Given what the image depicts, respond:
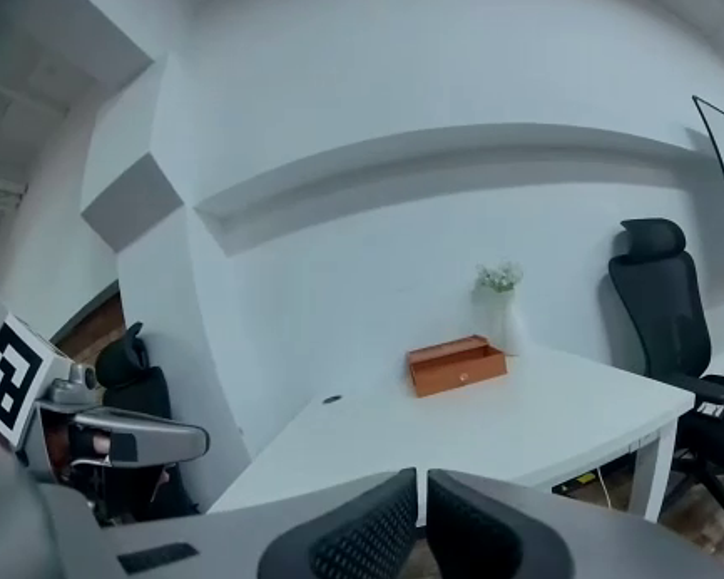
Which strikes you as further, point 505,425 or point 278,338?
point 278,338

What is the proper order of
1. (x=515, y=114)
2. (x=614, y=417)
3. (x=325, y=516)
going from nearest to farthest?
(x=325, y=516) < (x=614, y=417) < (x=515, y=114)

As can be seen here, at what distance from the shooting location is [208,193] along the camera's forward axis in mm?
834

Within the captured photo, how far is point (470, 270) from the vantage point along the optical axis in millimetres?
866

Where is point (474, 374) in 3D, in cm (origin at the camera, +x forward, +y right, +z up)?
(59.3, 29.3, -21.9)

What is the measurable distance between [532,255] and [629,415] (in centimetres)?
73.0

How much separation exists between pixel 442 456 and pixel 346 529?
14.96 inches

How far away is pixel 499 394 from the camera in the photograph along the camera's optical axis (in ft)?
1.605

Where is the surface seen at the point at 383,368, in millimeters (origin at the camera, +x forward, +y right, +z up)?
(885, 74, -287)

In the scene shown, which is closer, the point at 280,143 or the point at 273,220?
the point at 280,143

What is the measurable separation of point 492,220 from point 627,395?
2.441 ft

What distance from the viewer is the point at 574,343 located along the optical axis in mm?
794

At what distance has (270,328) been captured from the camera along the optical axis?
3.144 feet

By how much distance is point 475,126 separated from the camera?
74.8 cm

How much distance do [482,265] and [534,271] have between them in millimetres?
270

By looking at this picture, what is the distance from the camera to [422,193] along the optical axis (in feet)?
2.975

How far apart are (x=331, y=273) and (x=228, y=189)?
0.457m

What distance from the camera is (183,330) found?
2.601ft

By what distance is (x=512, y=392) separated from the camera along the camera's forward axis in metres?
0.473

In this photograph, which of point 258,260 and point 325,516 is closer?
point 325,516

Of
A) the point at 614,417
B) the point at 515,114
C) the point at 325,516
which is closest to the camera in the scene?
the point at 325,516

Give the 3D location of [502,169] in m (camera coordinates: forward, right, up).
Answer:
(0.877, 0.521, 0.494)

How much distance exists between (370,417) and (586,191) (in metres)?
1.240
